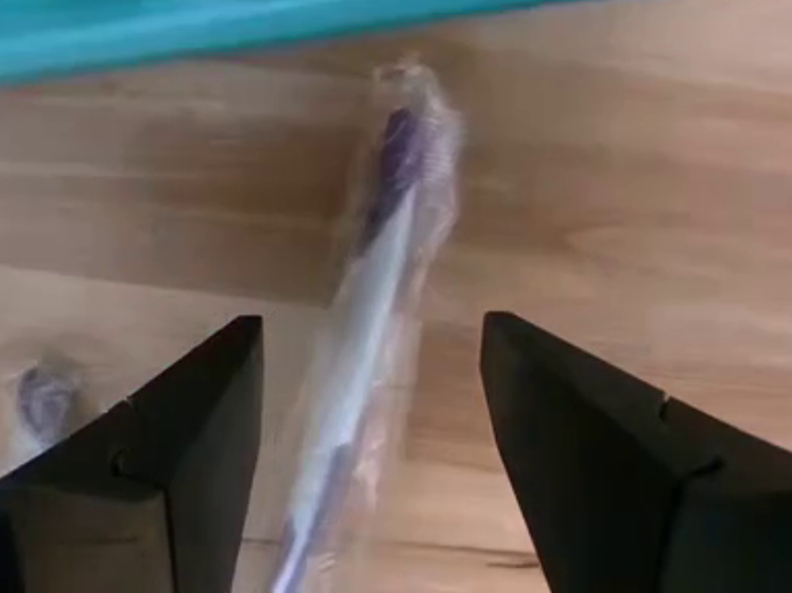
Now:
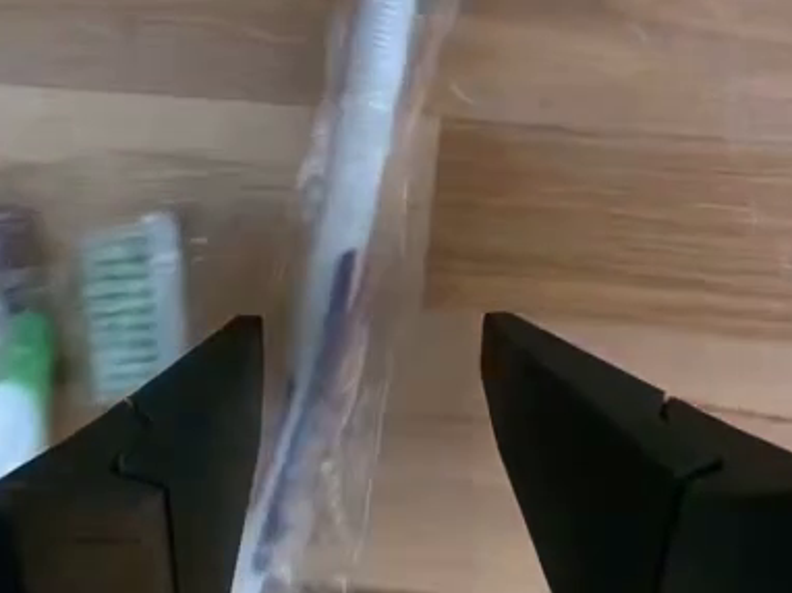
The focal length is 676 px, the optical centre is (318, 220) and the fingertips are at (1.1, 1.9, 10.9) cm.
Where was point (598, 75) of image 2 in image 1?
[553, 294]
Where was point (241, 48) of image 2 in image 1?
[252, 256]
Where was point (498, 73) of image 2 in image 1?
[471, 287]
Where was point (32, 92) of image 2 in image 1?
[74, 280]
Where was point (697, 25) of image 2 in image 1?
[638, 261]
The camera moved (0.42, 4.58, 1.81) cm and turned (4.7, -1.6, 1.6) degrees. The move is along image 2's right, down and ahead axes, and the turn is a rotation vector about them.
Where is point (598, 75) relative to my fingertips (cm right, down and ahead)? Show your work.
Match in image 1: (553, 294)
Lens distortion: small
With the camera's turn undone = (553, 294) rotated by (-4.7, 1.6, -1.6) degrees = (580, 345)
Shift in y = 345 - 75 = 270 px
Pixels from centre = 345 - 220 = 125 px
Depth = (focal length * move down - pixels from centre * move ahead) / shift = (676 * 4.58 - 125 * 1.81) / 270 = (3096.08 - 226.25) / 270 = 2869.83 / 270 = 10.6 cm
Right of the camera = (x - centre x) * depth / focal length = (598 - 318) * 10.6 / 676 = 4.4 cm
Down from the camera = (y - centre y) * depth / focal length = (75 - 220) * 10.6 / 676 = -2.3 cm
Offset = (right, down, depth) - fingertips = (4.4, -2.3, 10.6) - (1.1, 1.9, 10.9) = (3.3, -4.2, -0.3) cm
Is that point where the fingertips would close? no
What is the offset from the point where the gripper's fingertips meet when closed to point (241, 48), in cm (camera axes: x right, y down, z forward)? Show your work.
Match in image 1: (252, 256)
Lens distortion: small
With the camera's turn undone = (252, 256) rotated by (-4.7, 1.6, -1.6) degrees = (272, 313)
Shift in y = 313 - 48 = 265 px
Pixels from centre = 313 - 220 = 93 px
Depth = (focal length * move down - pixels from centre * move ahead) / shift = (676 * 4.58 - 93 * 1.81) / 265 = (3096.08 - 168.33) / 265 = 2927.75 / 265 = 11.0 cm
Right of the camera = (x - centre x) * depth / focal length = (241 - 318) * 11.0 / 676 = -1.3 cm
Down from the camera = (y - centre y) * depth / focal length = (48 - 220) * 11.0 / 676 = -2.8 cm
Offset = (right, down, depth) - fingertips = (-1.3, -2.8, 11.0) - (1.1, 1.9, 10.9) = (-2.4, -4.7, 0.1) cm
Is that point where the fingertips would close? no
